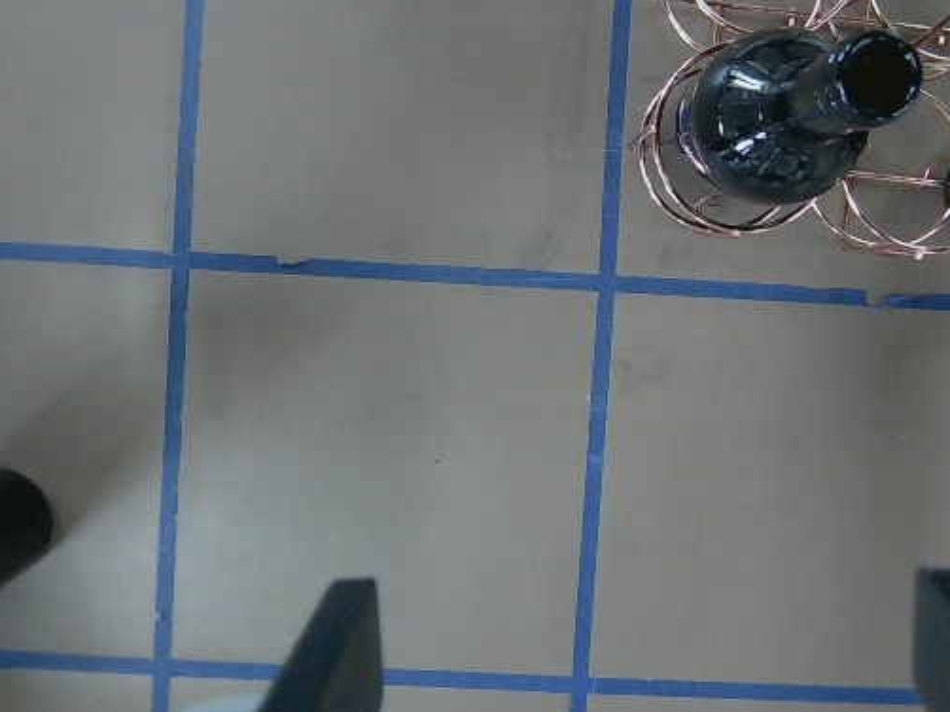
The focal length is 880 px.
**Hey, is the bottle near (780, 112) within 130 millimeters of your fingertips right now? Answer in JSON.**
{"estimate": false}

